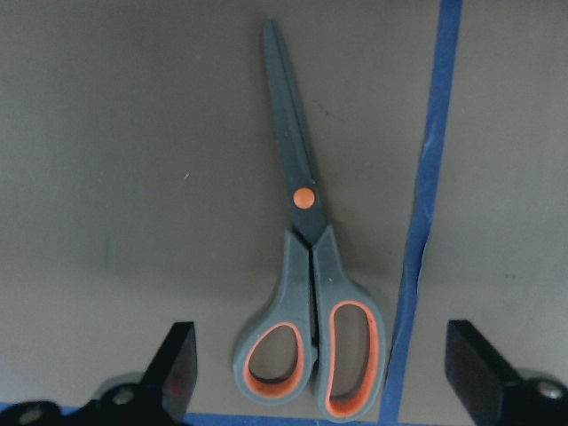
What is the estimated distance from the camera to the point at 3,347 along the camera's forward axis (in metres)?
0.212

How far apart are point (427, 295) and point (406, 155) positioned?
0.073 metres

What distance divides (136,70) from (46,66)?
4.1cm

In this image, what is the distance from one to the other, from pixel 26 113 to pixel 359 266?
0.575ft

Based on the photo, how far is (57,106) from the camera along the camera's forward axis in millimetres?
190

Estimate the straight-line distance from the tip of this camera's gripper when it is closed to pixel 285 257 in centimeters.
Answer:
5.6

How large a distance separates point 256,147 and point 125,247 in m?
0.082

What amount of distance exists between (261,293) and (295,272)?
0.023 m

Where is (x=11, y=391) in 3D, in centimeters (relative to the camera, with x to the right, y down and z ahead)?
(-14.7, 9.6, 21.6)

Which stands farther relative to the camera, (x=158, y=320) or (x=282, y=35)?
(x=158, y=320)

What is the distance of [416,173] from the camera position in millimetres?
200

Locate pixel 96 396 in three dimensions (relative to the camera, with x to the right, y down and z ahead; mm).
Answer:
(-102, 98, 217)

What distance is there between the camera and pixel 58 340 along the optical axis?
0.212m

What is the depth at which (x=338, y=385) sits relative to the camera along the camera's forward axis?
219mm

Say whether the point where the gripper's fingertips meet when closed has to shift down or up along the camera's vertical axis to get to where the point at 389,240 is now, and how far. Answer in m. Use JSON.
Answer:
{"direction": "up", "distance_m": 0.044}

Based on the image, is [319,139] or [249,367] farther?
[249,367]

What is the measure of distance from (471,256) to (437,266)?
1.8 cm

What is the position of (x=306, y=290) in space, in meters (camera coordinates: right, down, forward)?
(0.009, 0.039, 0.201)

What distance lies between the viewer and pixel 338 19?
186mm

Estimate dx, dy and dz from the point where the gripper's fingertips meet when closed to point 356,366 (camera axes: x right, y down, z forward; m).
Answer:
(0.024, 0.024, 0.057)

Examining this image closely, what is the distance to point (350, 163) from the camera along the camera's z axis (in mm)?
198

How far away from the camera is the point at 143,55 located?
0.614ft

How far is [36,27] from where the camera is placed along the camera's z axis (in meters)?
0.183

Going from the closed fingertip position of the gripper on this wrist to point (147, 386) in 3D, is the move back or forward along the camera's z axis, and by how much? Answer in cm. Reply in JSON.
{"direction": "back", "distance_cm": 5.0}

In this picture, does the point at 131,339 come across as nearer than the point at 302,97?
No
